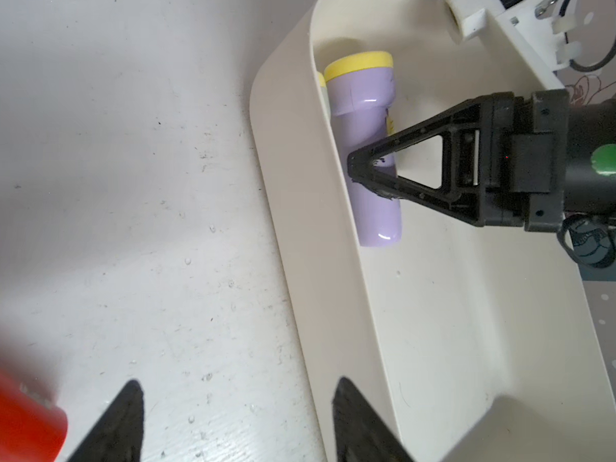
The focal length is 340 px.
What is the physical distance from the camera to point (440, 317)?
0.345m

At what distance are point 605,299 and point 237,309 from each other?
599 mm

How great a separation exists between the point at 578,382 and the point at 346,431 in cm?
35.2

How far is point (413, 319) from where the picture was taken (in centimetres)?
32.0

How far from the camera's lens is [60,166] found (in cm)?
15.1

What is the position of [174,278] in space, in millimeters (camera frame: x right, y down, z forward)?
(-76, 25, 188)

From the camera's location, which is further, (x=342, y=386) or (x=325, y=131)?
(x=325, y=131)

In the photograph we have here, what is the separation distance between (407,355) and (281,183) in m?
0.182

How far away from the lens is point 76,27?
6.28 inches

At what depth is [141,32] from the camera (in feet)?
0.604

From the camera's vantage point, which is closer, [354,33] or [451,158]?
[451,158]

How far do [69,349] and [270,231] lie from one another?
13.2 cm

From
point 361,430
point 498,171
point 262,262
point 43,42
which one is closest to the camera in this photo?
point 361,430

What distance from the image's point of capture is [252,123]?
8.49 inches

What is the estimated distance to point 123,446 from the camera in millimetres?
75

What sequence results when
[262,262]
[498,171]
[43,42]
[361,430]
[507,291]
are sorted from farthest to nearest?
[507,291]
[262,262]
[498,171]
[43,42]
[361,430]

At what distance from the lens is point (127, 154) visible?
174mm

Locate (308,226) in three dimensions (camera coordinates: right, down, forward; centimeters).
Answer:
(-0.1, -0.3, 19.5)

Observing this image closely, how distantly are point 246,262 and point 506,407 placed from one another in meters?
0.309

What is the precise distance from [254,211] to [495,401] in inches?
12.13

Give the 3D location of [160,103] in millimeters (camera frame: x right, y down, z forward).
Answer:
(-89, -72, 189)

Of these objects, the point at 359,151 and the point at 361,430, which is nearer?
the point at 361,430

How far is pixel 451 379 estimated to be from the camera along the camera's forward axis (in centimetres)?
34.7
